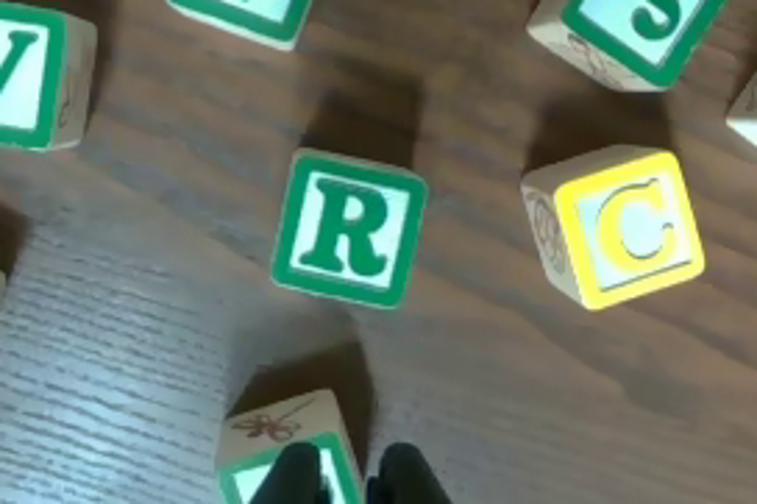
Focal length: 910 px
### From the camera's view, is the claim 'the green picture cube located at (4, 82) is not right of the yellow block located at (633, 246)' mistaken? Format: JSON
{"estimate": "no"}

### If a grasp were aimed at the exact centre of this view, on which side of the green picture cube located at (4, 82) would the gripper close, left or right? Format: JSON
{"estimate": "right"}

### To centre the yellow block located at (633, 246) in the shot, which way should the camera pan, right or left? Format: JSON
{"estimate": "right"}

